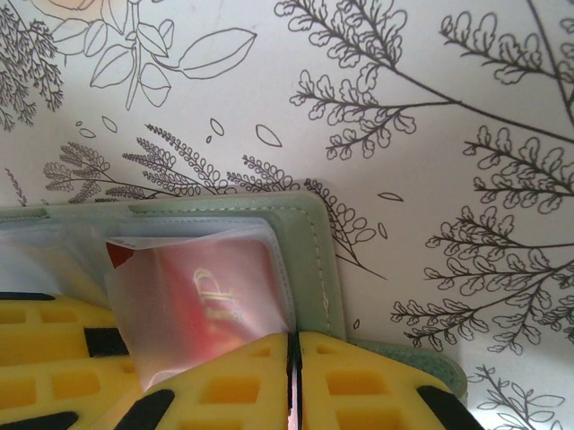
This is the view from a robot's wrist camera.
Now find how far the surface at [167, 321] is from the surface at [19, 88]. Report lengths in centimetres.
8.2 centimetres
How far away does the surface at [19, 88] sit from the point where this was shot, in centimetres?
10.3 centimetres
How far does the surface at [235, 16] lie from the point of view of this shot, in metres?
0.070 metres
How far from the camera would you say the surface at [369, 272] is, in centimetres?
8.1 centimetres
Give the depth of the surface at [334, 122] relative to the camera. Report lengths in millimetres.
70 millimetres
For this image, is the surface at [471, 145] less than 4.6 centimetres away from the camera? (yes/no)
no
